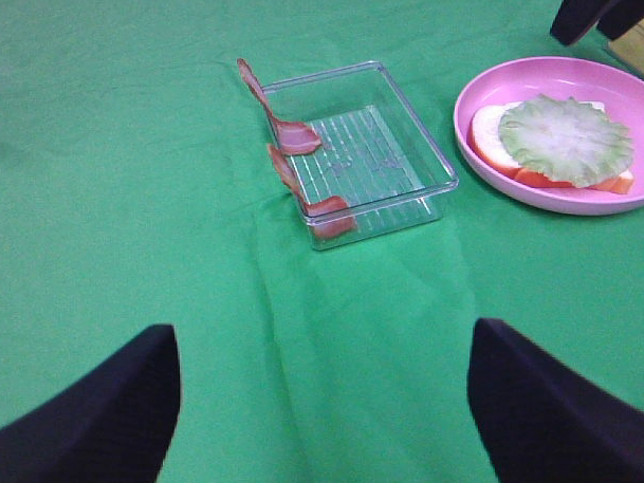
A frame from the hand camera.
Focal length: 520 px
At what distance from the camera does the plate at (482, 91) appear? Give it in cm. -> 54.1 cm.
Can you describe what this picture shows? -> A green cloth-covered table holds a clear tray with reddish strips that look like bacon and a round dish of sandwich-like food, with dark, blurry gripper tips at the bottom.
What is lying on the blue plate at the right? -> The plate at the right is pink, not blue, and it holds a leafy piece on top of white and orange-red pieces.
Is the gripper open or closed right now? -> The gripper is open, with its two dark fingertips well apart.
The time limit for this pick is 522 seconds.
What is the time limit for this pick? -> The time limit is 522 seconds.
